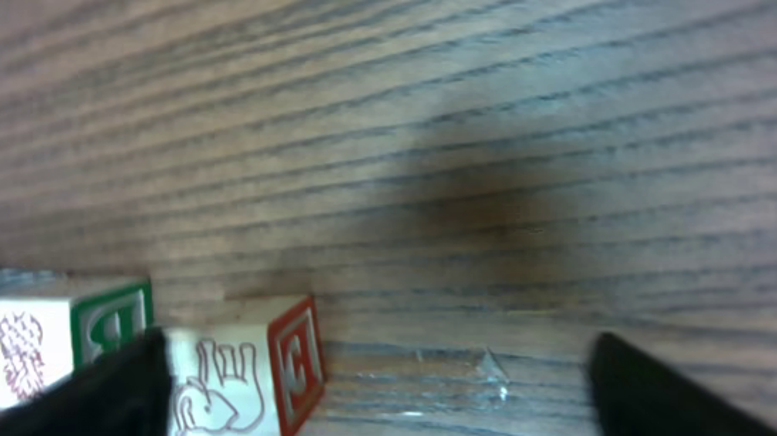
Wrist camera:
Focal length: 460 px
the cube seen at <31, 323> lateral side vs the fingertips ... left
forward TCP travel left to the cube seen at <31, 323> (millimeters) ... 21
